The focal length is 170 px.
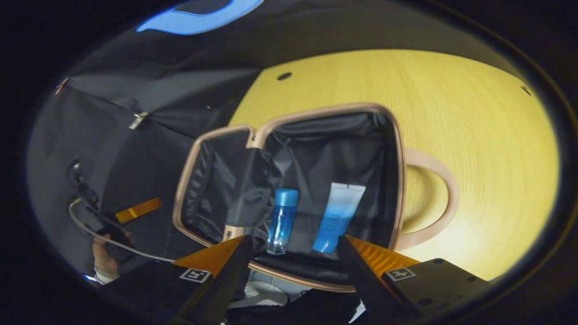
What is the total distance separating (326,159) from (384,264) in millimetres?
229

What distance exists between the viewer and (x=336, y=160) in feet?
0.924

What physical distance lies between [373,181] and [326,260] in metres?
0.158

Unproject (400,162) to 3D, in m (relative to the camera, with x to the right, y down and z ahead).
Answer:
(0.134, -0.005, 0.171)

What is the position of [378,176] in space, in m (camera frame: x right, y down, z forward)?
(0.137, 0.020, 0.233)

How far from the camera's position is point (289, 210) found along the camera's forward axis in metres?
0.269

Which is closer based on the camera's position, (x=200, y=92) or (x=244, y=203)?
(x=244, y=203)

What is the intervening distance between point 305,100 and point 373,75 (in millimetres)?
203

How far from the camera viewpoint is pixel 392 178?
0.186 meters

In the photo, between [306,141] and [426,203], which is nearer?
[426,203]

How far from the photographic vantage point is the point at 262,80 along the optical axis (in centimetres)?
56.6

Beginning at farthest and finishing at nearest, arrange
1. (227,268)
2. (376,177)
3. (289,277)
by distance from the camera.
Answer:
(376,177)
(289,277)
(227,268)

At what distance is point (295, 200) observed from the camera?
27.6cm

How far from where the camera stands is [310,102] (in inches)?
15.38

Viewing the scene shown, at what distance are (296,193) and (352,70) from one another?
1.298 feet

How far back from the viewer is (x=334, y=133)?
0.284 m

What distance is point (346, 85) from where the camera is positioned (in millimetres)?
356

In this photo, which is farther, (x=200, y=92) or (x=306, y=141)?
(x=200, y=92)

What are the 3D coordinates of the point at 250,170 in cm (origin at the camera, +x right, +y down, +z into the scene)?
(-6.1, 1.4, 26.5)

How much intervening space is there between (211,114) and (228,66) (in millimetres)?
260

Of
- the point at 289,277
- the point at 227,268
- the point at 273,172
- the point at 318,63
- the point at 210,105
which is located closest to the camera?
the point at 227,268

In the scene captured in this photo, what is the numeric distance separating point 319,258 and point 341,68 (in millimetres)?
526

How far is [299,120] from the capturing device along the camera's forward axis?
11.56 inches
